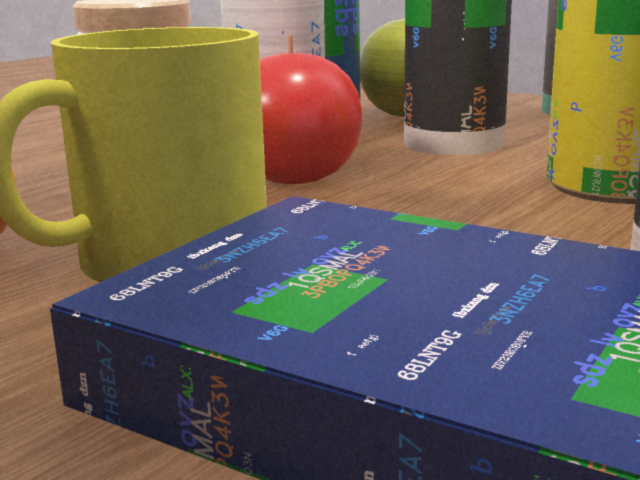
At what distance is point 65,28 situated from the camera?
3.151 meters

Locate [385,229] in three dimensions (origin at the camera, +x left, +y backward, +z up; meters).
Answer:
(-0.023, -0.296, 0.004)

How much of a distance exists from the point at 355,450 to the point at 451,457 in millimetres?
25

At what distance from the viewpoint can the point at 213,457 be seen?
0.220 m

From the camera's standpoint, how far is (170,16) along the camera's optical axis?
431mm

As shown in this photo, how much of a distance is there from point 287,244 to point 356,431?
0.104 meters

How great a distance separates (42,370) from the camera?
10.71 inches

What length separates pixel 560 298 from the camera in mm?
235

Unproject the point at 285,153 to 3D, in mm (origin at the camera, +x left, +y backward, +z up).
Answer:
(18, -443, 46)

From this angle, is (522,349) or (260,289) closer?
(522,349)

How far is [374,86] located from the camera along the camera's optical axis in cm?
62.8

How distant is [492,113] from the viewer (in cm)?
53.1

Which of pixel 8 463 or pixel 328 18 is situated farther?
pixel 328 18

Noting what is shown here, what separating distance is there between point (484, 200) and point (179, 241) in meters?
0.181

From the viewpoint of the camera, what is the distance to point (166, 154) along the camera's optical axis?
0.317 metres

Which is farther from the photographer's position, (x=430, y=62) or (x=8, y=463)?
(x=430, y=62)

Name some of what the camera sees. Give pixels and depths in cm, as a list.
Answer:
- mug [145, 141]: 31.4 cm

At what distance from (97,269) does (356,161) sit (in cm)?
22.4
